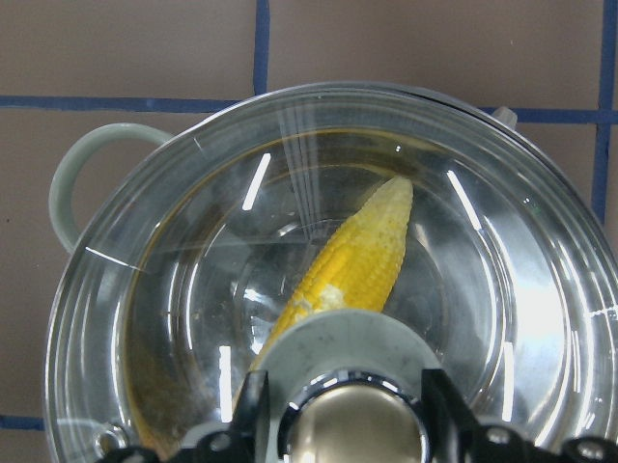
1. Where does the corn sit relative to the end effector, in its frame, along all three axes? (Unit: inches) Use signs: + is right and down and forward.
[0.4, -1.2, 2.8]
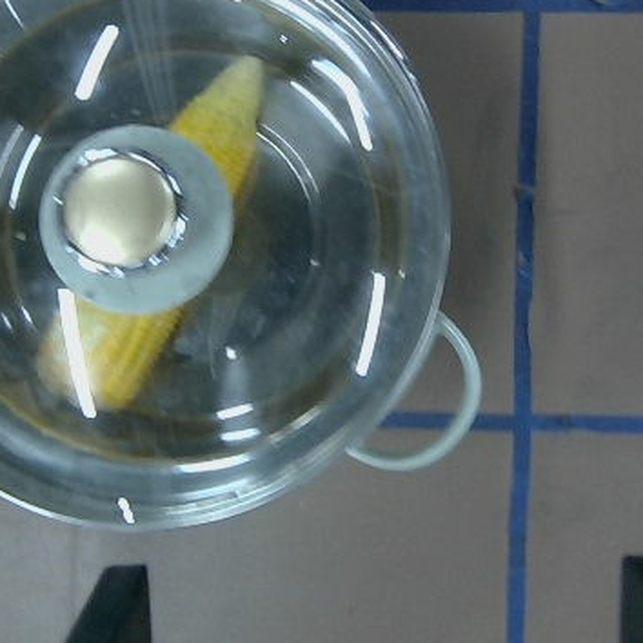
2. Where does the corn at pixel 122,344 sit relative to the end effector, in its frame, along all three axes? (Unit: inches) Use signs: + is right and down and forward.
[-4.0, -0.3, 9.0]
